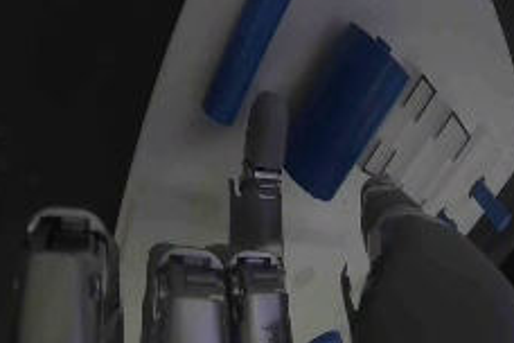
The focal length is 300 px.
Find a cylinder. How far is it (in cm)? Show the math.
Pixel: (348, 102)
Opposite edges: (305, 90), (373, 135)
Size in the image = √((373 − 305)² + (135 − 90)²) = 82 px
Real size ≈ 3.3 cm
Distance from the camera = focal length × real size ÷ size in the image = 300 × 3.3 ÷ 82 = 12.1 cm
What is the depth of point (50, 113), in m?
0.096
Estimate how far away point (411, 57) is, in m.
0.153
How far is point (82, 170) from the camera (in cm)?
11.5
